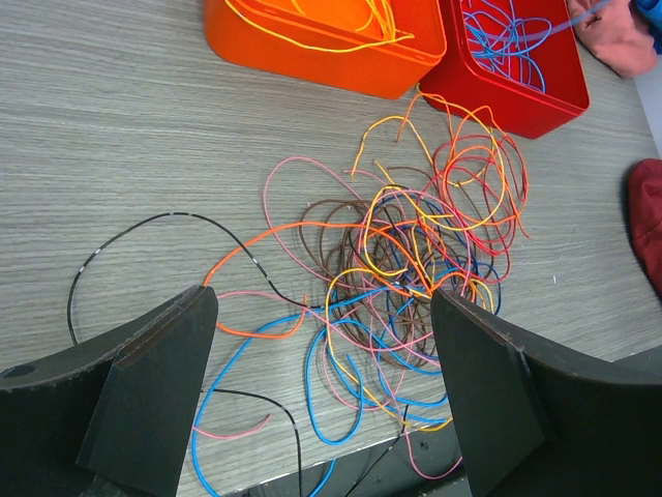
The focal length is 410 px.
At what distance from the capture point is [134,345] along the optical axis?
0.297ft

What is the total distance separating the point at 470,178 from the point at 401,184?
0.290 feet

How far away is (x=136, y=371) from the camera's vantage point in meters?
0.087

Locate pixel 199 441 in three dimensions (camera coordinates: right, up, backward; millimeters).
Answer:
(-75, -107, -226)

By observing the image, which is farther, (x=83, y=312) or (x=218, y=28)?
(x=218, y=28)

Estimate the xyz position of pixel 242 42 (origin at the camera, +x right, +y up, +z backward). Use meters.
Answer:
(-0.061, 0.142, -0.277)

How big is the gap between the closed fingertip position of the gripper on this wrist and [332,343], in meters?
0.138

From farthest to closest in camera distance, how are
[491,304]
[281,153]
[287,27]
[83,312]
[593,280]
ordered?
[593,280] > [491,304] > [281,153] > [287,27] > [83,312]

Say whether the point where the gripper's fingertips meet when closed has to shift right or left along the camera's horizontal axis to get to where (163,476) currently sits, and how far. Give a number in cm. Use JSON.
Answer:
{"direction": "left", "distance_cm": 4.0}

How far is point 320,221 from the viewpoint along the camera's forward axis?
30.0 cm

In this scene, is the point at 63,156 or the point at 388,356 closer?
the point at 63,156

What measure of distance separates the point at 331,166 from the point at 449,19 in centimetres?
17.9

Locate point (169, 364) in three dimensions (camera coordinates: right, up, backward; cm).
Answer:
(-4.3, -3.0, -10.6)

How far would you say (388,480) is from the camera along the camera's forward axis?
0.291 metres

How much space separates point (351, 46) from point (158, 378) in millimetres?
266

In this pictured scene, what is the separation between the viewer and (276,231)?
10.52 inches

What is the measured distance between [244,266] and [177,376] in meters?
0.155

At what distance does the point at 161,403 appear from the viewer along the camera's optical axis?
10.1 centimetres

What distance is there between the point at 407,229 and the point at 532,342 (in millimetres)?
237

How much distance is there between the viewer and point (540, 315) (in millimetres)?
395

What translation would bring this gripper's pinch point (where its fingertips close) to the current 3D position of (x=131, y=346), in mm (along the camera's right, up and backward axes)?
(-41, -3, 60)

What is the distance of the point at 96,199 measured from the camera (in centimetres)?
23.2

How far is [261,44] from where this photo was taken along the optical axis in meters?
0.278

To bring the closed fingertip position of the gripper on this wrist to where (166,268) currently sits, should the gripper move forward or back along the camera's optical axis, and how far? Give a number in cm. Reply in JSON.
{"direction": "forward", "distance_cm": 9.1}

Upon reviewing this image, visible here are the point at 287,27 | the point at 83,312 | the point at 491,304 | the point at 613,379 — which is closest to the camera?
the point at 613,379

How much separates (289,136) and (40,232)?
0.171 metres

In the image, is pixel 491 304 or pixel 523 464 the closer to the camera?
pixel 523 464
